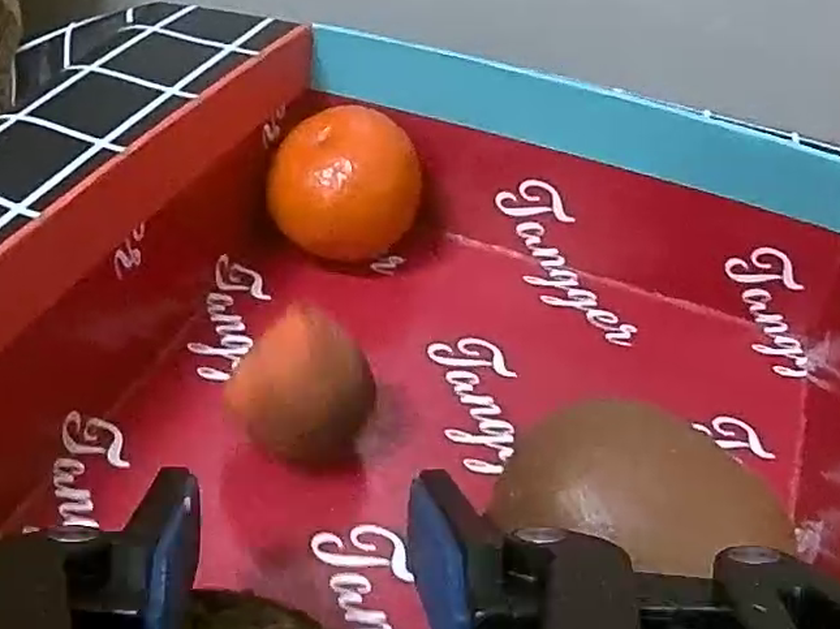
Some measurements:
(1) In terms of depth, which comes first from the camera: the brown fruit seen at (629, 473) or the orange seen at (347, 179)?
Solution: brown fruit
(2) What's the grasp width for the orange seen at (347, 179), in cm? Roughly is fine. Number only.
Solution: 4
